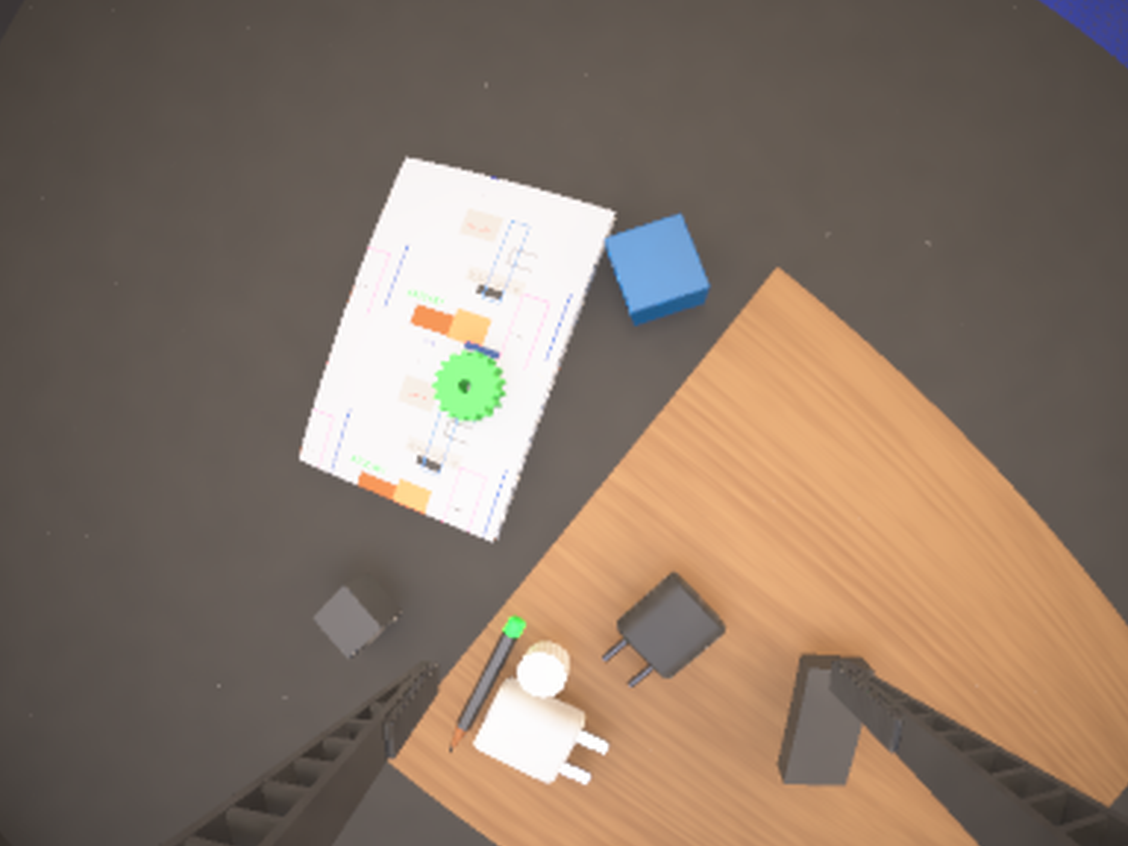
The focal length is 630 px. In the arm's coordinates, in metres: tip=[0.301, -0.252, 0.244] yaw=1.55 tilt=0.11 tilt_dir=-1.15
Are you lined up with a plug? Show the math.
Plug: at (668, 630)
Going straight down, the gripper lands at: (650, 546)
Error right in the image: about 0.010 m
Error up in the image: about -0.037 m
Image right, in the arm's axes = (cos(yaw), sin(yaw)) = (cos(1.55), sin(1.55)) = (0.021, 1.000)
Image up, in the arm's axes = (-sin(yaw), cos(yaw)) = (-1.000, 0.021)
Move = error right * image right + error up * image up = 0.010 * (0.021, 1.000) + (-0.037) * (-1.000, 0.021) = (0.037, 0.009) m
New position = tip + move = (0.301, -0.252) + (0.037, 0.009) = (0.338, -0.243) m
Distance to move = sqrt(0.037^2 + 0.009^2) = 0.038 m
Lined up (within 0.02 m)? 0.038 >= 0.02, so no
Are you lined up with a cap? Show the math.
Cap: at (544, 668)
Going straight down, the gripper lands at: (650, 546)
Error right in the image: about -0.051 m
Error up in the image: about -0.060 m
Image right, in the arm's axes = (cos(yaw), sin(yaw)) = (cos(1.55), sin(1.55)) = (0.021, 1.000)
Image up, in the arm's axes = (-sin(yaw), cos(yaw)) = (-1.000, 0.021)
Move = error right * image right + error up * image up = -0.051 * (0.021, 1.000) + (-0.060) * (-1.000, 0.021) = (0.059, -0.052) m
New position = tip + move = (0.301, -0.252) + (0.059, -0.052) = (0.360, -0.304) m
Distance to move = sqrt(0.059^2 + (-0.052)^2) = 0.079 m
Lined up (within 0.02 m)? 0.079 >= 0.02, so no
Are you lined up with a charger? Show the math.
Charger: at (536, 732)
Going straight down, the gripper lands at: (650, 546)
Error right in the image: about -0.054 m
Error up in the image: about -0.093 m
Image right, in the arm's axes = (cos(yaw), sin(yaw)) = (cos(1.55), sin(1.55)) = (0.021, 1.000)
Image up, in the arm's axes = (-sin(yaw), cos(yaw)) = (-1.000, 0.021)
Move = error right * image right + error up * image up = -0.054 * (0.021, 1.000) + (-0.093) * (-1.000, 0.021) = (0.092, -0.056) m
New position = tip + move = (0.301, -0.252) + (0.092, -0.056) = (0.393, -0.308) m
Distance to move = sqrt(0.092^2 + (-0.056)^2) = 0.108 m
Lined up (within 0.02 m)? 0.108 >= 0.02, so no
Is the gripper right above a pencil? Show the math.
Pencil: at (489, 677)
Going straight down, the gripper lands at: (650, 546)
Error right in the image: about -0.082 m
Error up in the image: about -0.071 m
Image right, in the arm's axes = (cos(yaw), sin(yaw)) = (cos(1.55), sin(1.55)) = (0.021, 1.000)
Image up, in the arm's axes = (-sin(yaw), cos(yaw)) = (-1.000, 0.021)
Move = error right * image right + error up * image up = -0.082 * (0.021, 1.000) + (-0.071) * (-1.000, 0.021) = (0.069, -0.083) m
New position = tip + move = (0.301, -0.252) + (0.069, -0.083) = (0.370, -0.335) m
Distance to move = sqrt(0.069^2 + (-0.083)^2) = 0.108 m
Lined up (within 0.02 m)? 0.108 >= 0.02, so no
